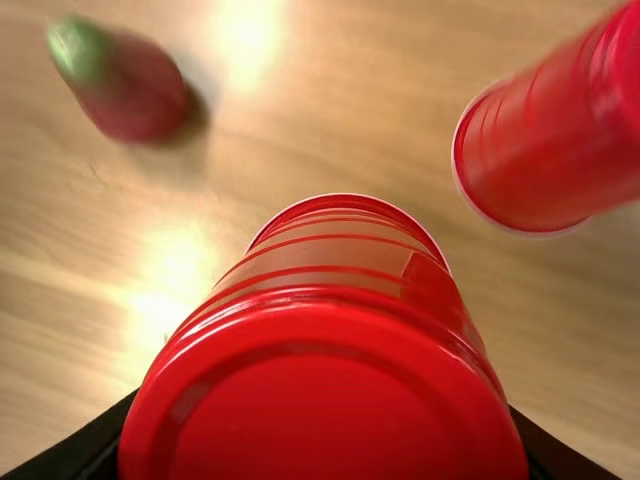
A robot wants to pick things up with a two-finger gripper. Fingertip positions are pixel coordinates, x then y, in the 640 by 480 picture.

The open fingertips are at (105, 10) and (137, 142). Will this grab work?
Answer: Yes

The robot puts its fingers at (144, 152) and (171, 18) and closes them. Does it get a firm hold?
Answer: No

